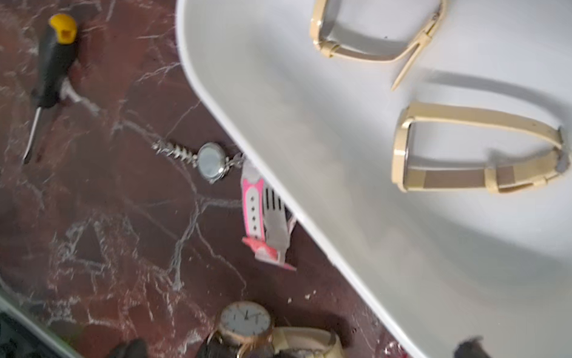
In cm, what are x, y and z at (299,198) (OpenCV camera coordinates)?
(0.6, 0.8, 19.8)

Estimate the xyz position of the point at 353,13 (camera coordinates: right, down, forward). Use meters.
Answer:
(0.039, -0.090, 0.228)

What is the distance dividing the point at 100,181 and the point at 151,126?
85 millimetres

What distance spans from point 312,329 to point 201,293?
0.322 ft

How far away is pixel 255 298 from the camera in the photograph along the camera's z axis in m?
0.311

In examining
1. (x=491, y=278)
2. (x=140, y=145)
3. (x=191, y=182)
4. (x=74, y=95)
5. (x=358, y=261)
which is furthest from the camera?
(x=74, y=95)

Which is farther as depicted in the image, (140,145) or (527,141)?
(140,145)

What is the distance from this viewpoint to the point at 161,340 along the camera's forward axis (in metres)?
0.372

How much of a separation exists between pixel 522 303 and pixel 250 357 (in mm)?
159

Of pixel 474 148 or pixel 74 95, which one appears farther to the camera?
pixel 74 95

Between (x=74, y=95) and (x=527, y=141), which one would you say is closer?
(x=527, y=141)

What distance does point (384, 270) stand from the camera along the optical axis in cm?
19.9

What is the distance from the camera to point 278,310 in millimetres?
302

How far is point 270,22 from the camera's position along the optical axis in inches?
9.99

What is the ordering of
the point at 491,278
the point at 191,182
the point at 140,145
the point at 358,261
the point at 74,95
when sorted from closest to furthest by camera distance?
the point at 358,261 < the point at 491,278 < the point at 191,182 < the point at 140,145 < the point at 74,95

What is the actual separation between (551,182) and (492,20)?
0.079 m

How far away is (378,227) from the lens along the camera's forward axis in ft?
0.697

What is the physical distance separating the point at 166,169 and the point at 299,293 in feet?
0.456

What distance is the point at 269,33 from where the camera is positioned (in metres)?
0.254

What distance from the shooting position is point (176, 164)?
1.070 feet

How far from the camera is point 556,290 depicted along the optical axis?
194 mm

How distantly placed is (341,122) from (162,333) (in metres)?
0.243

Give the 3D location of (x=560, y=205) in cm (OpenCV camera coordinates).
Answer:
(13.3, 1.1, 19.9)
